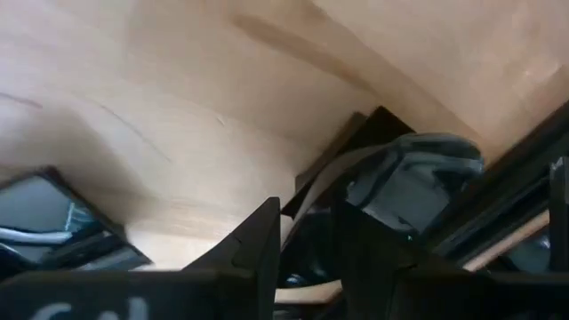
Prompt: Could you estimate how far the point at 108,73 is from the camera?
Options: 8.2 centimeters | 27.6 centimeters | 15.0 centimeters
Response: 8.2 centimeters

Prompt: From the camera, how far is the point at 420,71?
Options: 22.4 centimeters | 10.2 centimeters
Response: 10.2 centimeters

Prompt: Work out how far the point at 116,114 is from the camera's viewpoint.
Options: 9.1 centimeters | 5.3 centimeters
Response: 9.1 centimeters

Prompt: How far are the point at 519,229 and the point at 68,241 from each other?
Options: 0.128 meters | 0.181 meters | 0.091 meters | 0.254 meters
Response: 0.254 meters

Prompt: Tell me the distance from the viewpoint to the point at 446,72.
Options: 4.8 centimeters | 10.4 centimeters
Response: 10.4 centimeters

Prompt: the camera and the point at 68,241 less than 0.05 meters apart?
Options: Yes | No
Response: No

